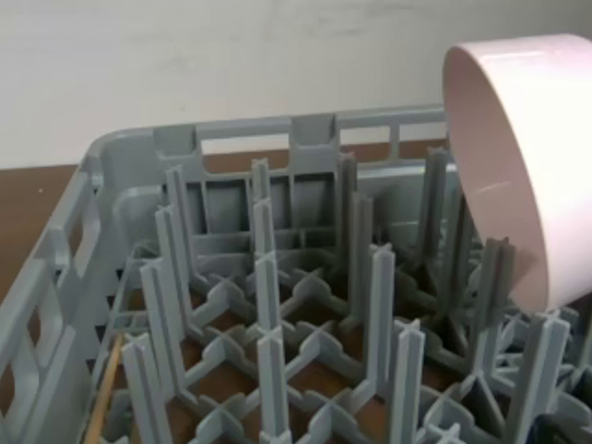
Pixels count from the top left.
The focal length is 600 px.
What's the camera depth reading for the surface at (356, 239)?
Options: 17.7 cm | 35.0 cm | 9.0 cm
35.0 cm
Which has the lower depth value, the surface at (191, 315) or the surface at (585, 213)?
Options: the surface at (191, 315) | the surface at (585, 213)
the surface at (585, 213)
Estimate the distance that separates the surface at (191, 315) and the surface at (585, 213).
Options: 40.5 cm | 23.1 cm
23.1 cm
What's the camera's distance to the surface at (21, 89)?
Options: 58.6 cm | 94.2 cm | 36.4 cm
58.6 cm
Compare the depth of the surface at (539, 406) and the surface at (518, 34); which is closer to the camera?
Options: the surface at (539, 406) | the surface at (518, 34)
the surface at (539, 406)
